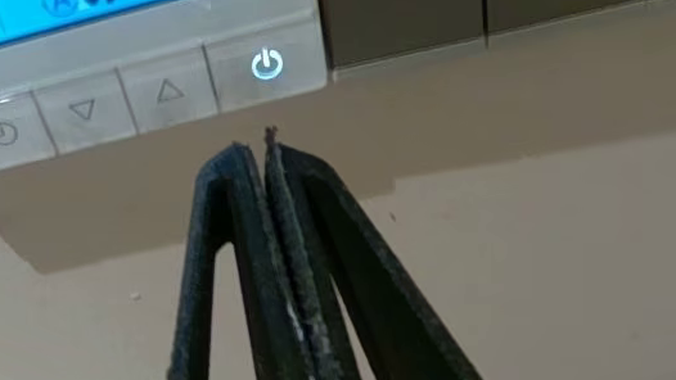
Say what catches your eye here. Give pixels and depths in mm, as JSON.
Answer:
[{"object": "power button", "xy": [269, 63], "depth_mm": 149}]

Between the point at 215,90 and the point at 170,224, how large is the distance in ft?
0.16

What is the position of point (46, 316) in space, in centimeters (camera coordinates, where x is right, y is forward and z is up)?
(-7.2, 19.7, -3.2)

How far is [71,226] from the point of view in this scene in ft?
0.59

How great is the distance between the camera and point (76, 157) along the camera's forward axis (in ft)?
0.56

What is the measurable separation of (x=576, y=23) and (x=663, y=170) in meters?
0.07

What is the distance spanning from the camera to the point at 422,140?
19.0 centimetres

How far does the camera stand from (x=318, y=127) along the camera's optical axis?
180 mm

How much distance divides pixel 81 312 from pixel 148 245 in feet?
0.09

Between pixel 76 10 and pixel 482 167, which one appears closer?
pixel 76 10

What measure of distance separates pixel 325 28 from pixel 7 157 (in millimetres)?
63

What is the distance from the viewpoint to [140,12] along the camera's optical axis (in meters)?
0.14

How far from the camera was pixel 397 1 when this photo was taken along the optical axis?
14.9 centimetres

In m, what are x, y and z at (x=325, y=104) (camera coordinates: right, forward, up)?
(-0.003, 0.177, 0.018)

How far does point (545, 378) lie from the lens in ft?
0.84

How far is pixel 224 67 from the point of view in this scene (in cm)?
14.7
